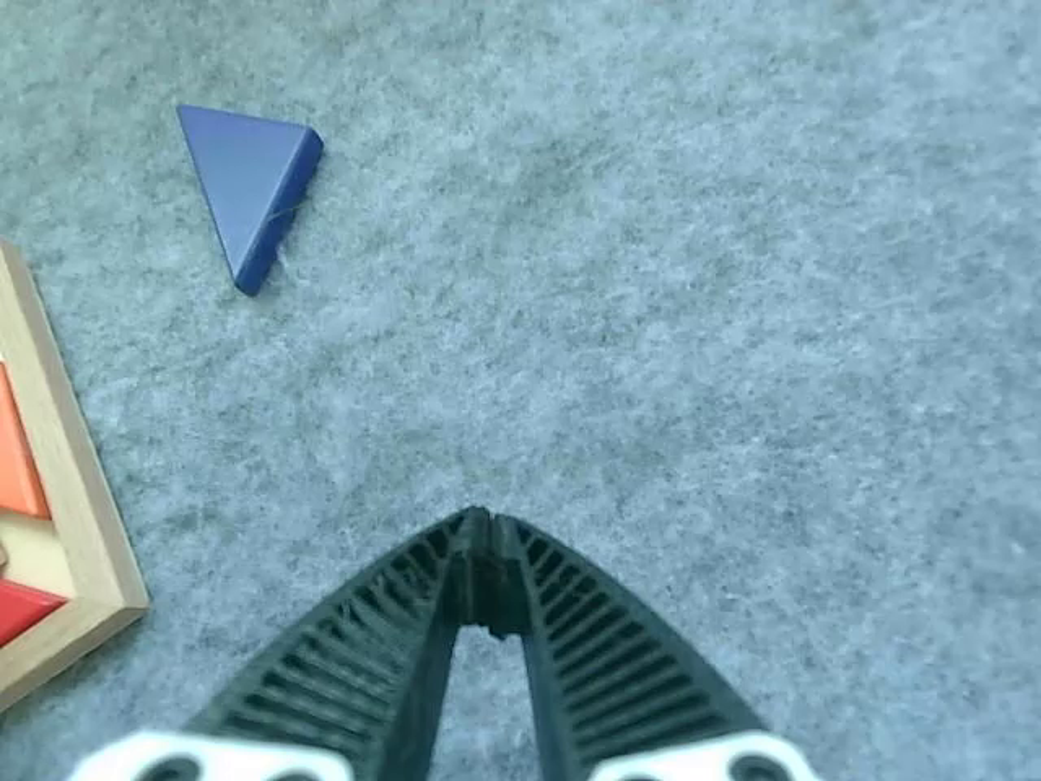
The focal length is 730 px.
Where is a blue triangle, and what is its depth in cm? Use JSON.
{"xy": [254, 163], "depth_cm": 19.3}
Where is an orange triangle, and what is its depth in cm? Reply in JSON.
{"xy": [20, 480], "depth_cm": 17.8}
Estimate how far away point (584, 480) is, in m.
0.156
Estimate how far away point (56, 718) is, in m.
0.167
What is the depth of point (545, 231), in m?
0.177
